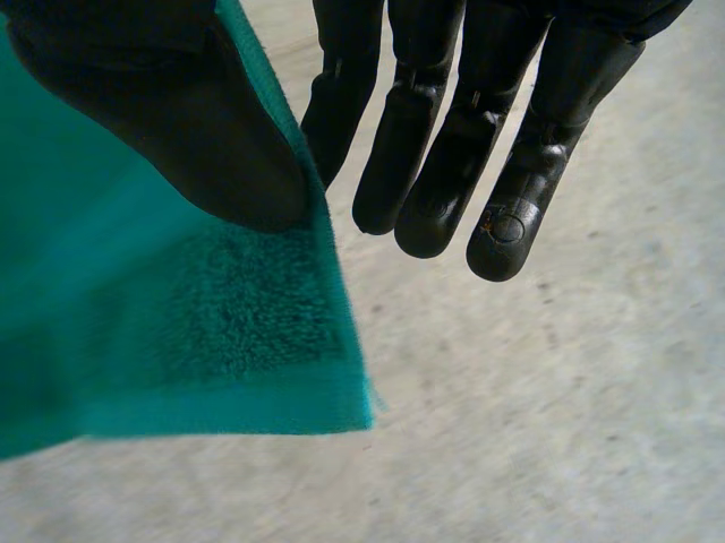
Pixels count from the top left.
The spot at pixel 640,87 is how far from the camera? 29.0 inches.
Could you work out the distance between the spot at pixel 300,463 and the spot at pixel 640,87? 31.1 inches.
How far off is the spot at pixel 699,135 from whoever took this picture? 29.6 inches.
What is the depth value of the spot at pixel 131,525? 19.5 inches.
